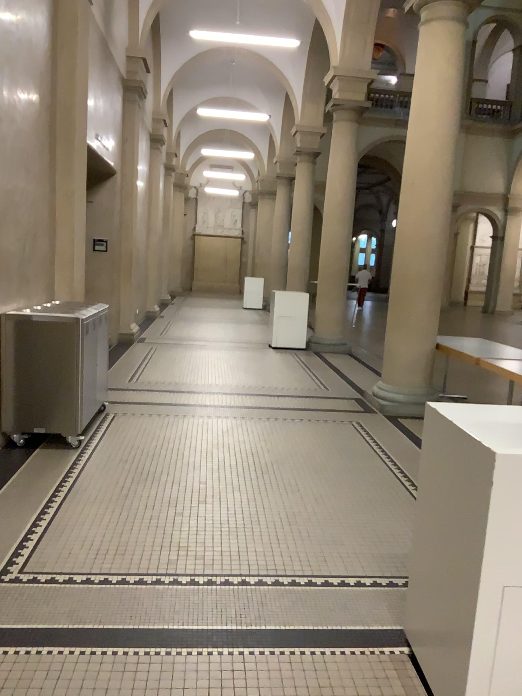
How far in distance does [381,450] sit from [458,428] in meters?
2.93

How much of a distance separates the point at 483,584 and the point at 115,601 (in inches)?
60.9

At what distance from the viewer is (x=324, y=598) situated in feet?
8.63

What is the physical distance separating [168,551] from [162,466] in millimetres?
1212

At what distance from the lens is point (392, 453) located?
15.5 ft

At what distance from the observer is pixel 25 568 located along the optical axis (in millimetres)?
2760

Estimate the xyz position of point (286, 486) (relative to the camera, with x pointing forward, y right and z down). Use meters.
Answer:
(3.94, 0.17, 0.93)

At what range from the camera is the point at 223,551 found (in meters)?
3.01

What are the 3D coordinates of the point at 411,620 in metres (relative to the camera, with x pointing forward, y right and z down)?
(2.29, 0.59, 1.06)

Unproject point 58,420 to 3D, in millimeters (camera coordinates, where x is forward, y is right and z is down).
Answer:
(4415, -1517, 544)

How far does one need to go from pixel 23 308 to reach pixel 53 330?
589 mm

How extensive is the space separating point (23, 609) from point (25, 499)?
114 cm

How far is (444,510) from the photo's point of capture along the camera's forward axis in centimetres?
201

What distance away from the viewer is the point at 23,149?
448 centimetres

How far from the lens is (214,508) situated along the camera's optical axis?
139 inches

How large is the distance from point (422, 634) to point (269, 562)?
37.4 inches

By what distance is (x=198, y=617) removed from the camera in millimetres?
2443

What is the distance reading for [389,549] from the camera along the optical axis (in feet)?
10.4
